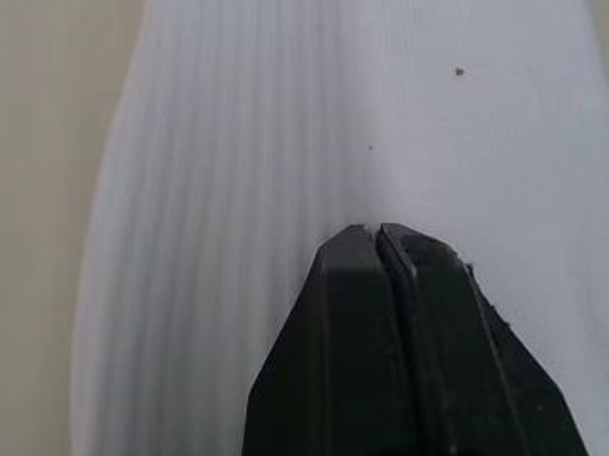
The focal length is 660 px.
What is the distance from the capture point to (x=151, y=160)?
0.363ft

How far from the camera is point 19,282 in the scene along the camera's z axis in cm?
10.8

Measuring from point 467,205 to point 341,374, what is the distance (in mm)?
50

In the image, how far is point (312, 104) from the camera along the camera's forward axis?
0.112m

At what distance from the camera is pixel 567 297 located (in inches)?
3.67

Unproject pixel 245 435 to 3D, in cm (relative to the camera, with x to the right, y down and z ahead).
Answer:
(-0.6, 2.0, 6.5)

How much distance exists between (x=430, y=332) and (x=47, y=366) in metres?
0.064

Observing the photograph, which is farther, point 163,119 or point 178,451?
point 163,119

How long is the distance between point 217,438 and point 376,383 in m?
0.033

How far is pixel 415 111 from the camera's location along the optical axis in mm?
109

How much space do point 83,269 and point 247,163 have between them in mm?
31

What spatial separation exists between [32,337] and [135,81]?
0.047 m

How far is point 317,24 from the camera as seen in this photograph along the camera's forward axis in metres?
0.117

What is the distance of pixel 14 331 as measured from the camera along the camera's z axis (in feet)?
0.346

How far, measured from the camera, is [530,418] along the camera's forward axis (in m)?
0.061

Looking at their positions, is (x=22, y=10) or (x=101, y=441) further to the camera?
(x=22, y=10)

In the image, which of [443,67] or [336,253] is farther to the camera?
[443,67]

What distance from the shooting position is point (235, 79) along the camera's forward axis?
0.115 meters

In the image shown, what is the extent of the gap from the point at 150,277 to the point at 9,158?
0.129 feet

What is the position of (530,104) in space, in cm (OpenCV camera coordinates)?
(3.9, -2.1, 11.0)

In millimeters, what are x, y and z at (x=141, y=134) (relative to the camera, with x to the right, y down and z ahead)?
(-28, -16, 113)
